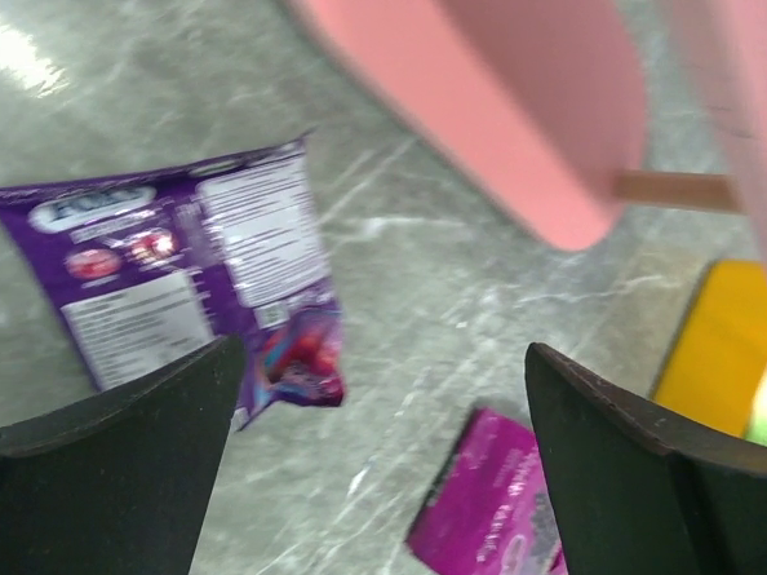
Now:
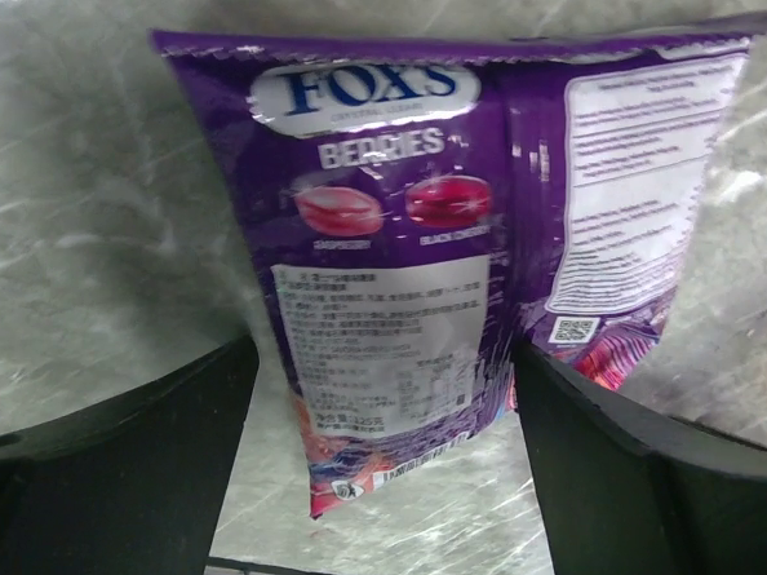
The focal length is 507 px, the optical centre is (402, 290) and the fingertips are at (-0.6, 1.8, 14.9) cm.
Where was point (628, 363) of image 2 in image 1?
[335, 337]
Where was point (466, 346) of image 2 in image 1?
[199, 330]
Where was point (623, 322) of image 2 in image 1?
[299, 302]
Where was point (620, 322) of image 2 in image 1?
[297, 302]
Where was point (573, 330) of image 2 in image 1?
[266, 310]
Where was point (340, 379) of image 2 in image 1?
[126, 368]
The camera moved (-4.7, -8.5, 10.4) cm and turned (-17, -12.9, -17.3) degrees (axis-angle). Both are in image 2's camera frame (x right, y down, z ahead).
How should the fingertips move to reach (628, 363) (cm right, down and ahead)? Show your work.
Same point in image 1: (335, 337)
Lens distortion: small
With the camera's turn undone = (335, 337) rotated by (17, 12.9, 17.3) degrees = (461, 182)
Parallax in y = 182 - 363 = -181 px
Pixels from centre = 182 - 290 = -108 px
Depth = (focal length * move down - pixels from centre * move ahead) / parallax = (507 * (-8.5) - (-108) * 10.4) / (-181) = (-4309.5 - (-1123.2)) / (-181) = -3186.3 / (-181) = 17.6 cm
Right of the camera = (x - centre x) * depth / focal length = (628 - 402) * 17.6 / 507 = 7.8 cm
Down from the camera = (y - centre y) * depth / focal length = (363 - 290) * 17.6 / 507 = 2.5 cm
From the fingertips = (right, down, depth) - fingertips = (7.8, 2.5, 17.6) - (-0.6, 1.8, 14.9) = (8.4, 0.7, 2.7) cm
Between the fingers? no
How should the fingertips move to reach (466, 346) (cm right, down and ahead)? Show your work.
Same point in image 1: (199, 330)
Lens distortion: small
With the camera's turn undone = (199, 330) rotated by (17, 12.9, 17.3) degrees = (337, 137)
Parallax in y = 137 - 346 = -209 px
Pixels from centre = 137 - 290 = -153 px
Depth = (focal length * move down - pixels from centre * move ahead) / parallax = (507 * (-8.5) - (-153) * 10.4) / (-209) = (-4309.5 - (-1591.2)) / (-209) = -2718.3 / (-209) = 13.0 cm
Right of the camera = (x - centre x) * depth / focal length = (466 - 402) * 13.0 / 507 = 1.6 cm
Down from the camera = (y - centre y) * depth / focal length = (346 - 290) * 13.0 / 507 = 1.4 cm
From the fingertips = (right, down, depth) - fingertips = (1.6, 1.4, 13.0) - (-0.6, 1.8, 14.9) = (2.2, -0.4, -1.9) cm
Between the fingers? maybe
